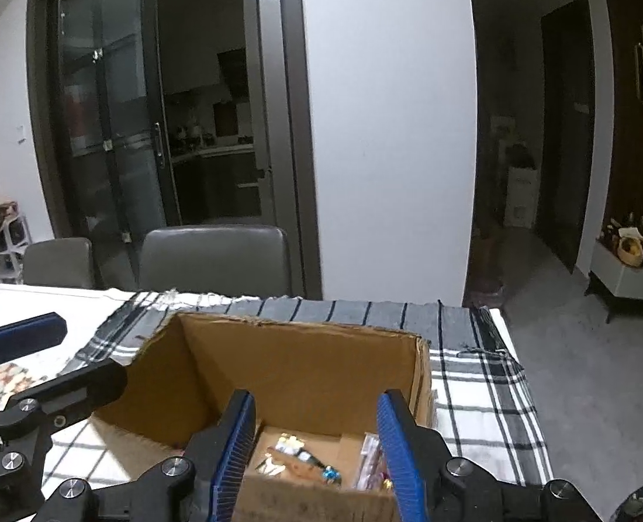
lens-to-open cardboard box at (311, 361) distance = 12.1 in
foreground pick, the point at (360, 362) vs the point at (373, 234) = the point at (360, 362)
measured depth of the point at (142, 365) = 10.7 in
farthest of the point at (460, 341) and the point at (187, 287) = the point at (187, 287)
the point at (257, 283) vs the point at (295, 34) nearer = the point at (257, 283)
